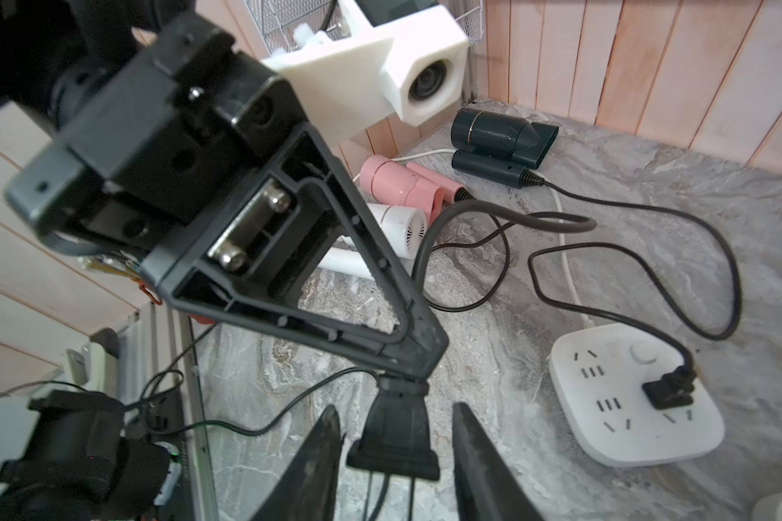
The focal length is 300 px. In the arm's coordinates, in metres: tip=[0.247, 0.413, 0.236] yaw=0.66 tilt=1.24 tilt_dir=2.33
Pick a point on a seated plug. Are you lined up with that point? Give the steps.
Seated plug: at (667, 390)
Going straight down, the gripper lands at: (400, 421)
Gap right in the picture ≈ 0.155 m
Gap up in the picture ≈ 0.054 m
Picture right, in the arm's axes = (cos(yaw), sin(yaw)) = (cos(0.66), sin(0.66)) = (0.790, 0.613)
Picture up, in the arm's axes = (-sin(yaw), cos(yaw)) = (-0.613, 0.790)
Move = gap right × picture right + gap up × picture up = 0.155 × (0.790, 0.613) + 0.054 × (-0.613, 0.790) = (0.089, 0.138) m
Target = tip + move = (0.247, 0.413) + (0.089, 0.138) = (0.336, 0.551) m
Distance to move = √(0.089² + 0.138²) = 0.164 m
Lined up (within 0.02 m)? 0.164 ≥ 0.02, so no
